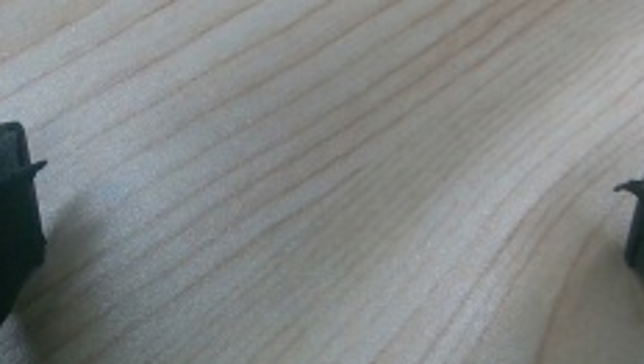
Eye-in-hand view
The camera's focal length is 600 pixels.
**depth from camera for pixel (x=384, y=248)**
Approximately 11.8 cm.

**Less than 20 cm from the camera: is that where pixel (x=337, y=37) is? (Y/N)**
Y

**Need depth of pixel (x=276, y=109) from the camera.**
12.6 cm.

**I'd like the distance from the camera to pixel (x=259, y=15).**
Around 13.3 cm.

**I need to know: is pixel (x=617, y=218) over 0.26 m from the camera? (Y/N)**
N

